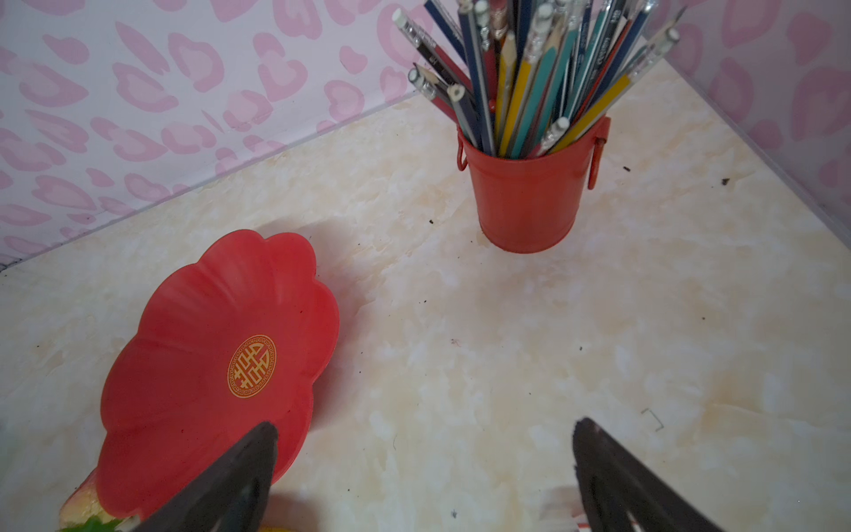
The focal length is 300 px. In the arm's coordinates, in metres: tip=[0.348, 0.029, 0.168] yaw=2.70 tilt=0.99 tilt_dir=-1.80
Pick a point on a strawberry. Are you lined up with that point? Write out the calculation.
Strawberry: at (80, 504)
Going straight down, the gripper lands at: (482, 435)
Gap right in the picture ≈ -0.337 m
Gap up in the picture ≈ -0.045 m
Picture right, in the arm's axes = (cos(yaw), sin(yaw)) = (cos(2.70), sin(2.70)) = (-0.904, 0.427)
Picture up, in the arm's axes = (-sin(yaw), cos(yaw)) = (-0.427, -0.904)
Move = gap right · picture right + gap up · picture up = -0.337 · (-0.904, 0.427) + (-0.045) · (-0.427, -0.904) = (0.324, -0.103) m
New position = tip + move = (0.348, 0.029) + (0.324, -0.103) = (0.672, -0.074) m
Distance to move = √(0.324² + (-0.103)²) = 0.340 m
Lined up (within 0.02 m)? 0.340 ≥ 0.02, so no
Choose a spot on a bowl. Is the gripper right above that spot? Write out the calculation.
Bowl: at (193, 368)
Going straight down, the gripper lands at: (482, 435)
Gap right in the picture ≈ -0.303 m
Gap up in the picture ≈ 0.063 m
Picture right, in the arm's axes = (cos(yaw), sin(yaw)) = (cos(2.70), sin(2.70)) = (-0.904, 0.427)
Picture up, in the arm's axes = (-sin(yaw), cos(yaw)) = (-0.427, -0.904)
Move = gap right · picture right + gap up · picture up = -0.303 · (-0.904, 0.427) + 0.063 · (-0.427, -0.904) = (0.247, -0.186) m
New position = tip + move = (0.348, 0.029) + (0.247, -0.186) = (0.595, -0.157) m
Distance to move = √(0.247² + (-0.186)²) = 0.309 m
Lined up (within 0.02 m)? 0.309 ≥ 0.02, so no
